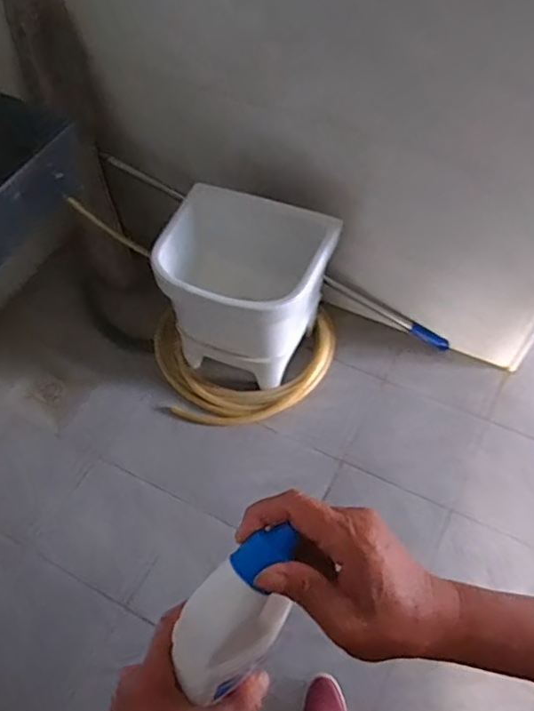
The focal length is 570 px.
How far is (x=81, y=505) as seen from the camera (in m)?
1.523

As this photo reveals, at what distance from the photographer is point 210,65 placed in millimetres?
1664

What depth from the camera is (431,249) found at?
1757mm

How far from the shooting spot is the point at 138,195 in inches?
75.85

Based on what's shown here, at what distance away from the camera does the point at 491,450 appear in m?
1.662

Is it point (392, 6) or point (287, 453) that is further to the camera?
point (287, 453)

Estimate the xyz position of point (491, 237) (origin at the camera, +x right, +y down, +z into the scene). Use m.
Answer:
(0.602, -0.309, 1.630)

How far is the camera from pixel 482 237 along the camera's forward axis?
5.397ft

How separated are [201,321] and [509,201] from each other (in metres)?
0.841

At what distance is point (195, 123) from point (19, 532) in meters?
1.294

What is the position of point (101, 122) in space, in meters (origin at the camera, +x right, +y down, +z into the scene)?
(-0.511, -0.707, 1.822)

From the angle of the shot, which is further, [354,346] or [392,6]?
[354,346]

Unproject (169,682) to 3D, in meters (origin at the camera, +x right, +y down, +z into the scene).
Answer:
(-0.066, 0.221, 0.364)

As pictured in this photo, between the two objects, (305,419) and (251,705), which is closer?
(251,705)

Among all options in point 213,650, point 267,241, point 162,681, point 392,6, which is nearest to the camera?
point 213,650

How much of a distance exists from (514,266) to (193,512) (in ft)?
3.654

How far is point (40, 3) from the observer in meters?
1.619

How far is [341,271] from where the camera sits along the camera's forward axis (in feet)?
6.304

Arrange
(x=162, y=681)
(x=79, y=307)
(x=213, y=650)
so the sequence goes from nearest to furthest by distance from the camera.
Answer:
(x=213, y=650) → (x=162, y=681) → (x=79, y=307)

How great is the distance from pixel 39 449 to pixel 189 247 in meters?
0.716

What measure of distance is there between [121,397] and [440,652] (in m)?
1.557

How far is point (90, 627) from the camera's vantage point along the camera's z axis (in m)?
1.384

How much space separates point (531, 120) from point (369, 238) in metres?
0.551
